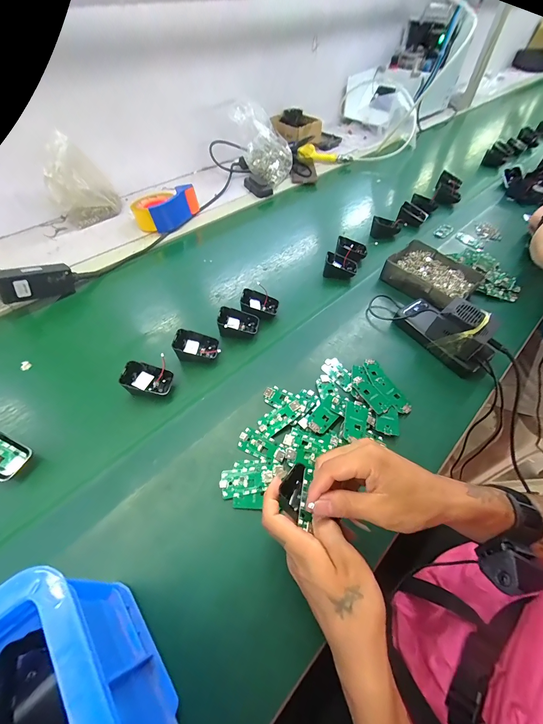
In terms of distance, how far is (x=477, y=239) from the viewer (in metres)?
0.728

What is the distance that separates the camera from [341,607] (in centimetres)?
22.9

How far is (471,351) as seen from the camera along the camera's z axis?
44.9 cm

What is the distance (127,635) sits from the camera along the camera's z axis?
10.35 inches

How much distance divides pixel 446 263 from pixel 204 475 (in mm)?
601

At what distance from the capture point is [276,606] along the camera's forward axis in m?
0.311

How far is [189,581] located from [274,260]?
1.894ft

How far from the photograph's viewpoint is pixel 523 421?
2.408 feet

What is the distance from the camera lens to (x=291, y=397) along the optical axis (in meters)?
0.428

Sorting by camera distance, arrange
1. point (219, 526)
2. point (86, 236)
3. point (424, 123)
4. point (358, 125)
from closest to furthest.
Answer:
point (219, 526) < point (86, 236) < point (358, 125) < point (424, 123)

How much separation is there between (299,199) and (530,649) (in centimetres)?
101.1

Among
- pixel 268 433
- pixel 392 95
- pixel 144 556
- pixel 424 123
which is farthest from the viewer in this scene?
pixel 424 123

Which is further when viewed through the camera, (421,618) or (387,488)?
(421,618)

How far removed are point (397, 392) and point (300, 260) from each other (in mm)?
370

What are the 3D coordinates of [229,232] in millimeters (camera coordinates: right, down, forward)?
(-121, -375, 851)

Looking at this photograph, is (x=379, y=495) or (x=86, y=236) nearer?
(x=379, y=495)

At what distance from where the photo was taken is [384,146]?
3.887 feet

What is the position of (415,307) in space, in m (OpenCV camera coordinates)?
(0.260, -0.098, 0.533)

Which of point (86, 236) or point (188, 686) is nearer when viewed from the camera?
point (188, 686)

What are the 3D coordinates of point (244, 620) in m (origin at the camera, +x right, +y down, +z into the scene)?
(-0.028, 0.265, 0.302)

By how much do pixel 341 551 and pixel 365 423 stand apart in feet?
0.619

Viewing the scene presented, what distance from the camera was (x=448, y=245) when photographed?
692mm

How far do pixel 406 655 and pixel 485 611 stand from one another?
11.0 cm
